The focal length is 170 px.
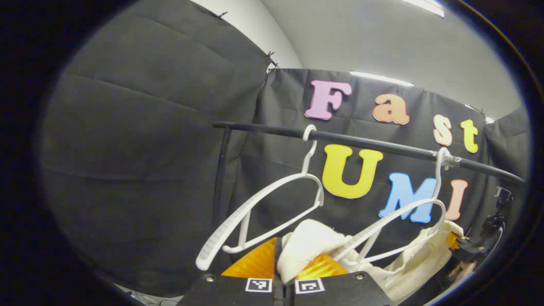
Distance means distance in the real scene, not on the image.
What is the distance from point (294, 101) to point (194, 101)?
0.67 meters

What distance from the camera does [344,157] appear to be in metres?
0.84

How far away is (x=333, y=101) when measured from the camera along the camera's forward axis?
0.98 m

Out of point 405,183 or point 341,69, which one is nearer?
point 405,183

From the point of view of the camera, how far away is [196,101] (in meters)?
0.73

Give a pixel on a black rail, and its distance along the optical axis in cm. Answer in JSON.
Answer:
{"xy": [366, 145], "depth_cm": 22.0}

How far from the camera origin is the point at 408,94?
2.400 feet

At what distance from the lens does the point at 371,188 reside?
73.4 centimetres

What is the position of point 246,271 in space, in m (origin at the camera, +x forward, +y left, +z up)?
(0.080, 0.018, -0.087)

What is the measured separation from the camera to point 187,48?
0.59 meters

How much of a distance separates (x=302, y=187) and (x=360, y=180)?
0.32 m

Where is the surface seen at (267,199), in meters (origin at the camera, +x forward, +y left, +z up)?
(0.917, 0.027, -0.306)

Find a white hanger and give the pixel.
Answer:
(397, 220)

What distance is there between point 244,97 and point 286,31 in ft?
6.87

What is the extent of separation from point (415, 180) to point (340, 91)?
79.7 cm

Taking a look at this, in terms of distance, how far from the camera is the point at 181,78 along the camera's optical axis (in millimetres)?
624

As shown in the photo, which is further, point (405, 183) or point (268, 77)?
point (268, 77)

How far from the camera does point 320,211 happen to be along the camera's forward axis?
808 mm

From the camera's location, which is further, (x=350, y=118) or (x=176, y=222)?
(x=350, y=118)
